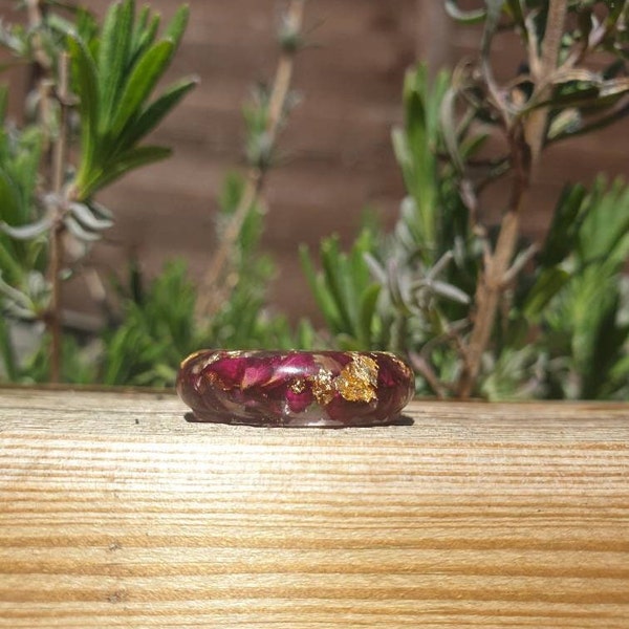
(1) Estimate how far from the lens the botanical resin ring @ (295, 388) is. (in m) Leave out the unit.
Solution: 0.126
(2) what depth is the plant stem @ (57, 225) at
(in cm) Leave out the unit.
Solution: 15.5
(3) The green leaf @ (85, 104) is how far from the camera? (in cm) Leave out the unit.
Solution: 14.7
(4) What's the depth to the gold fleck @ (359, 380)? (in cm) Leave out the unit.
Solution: 12.8
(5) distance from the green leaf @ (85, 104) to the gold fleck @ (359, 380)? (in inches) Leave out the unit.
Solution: 1.9
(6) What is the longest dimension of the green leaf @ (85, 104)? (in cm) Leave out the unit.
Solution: 1.7
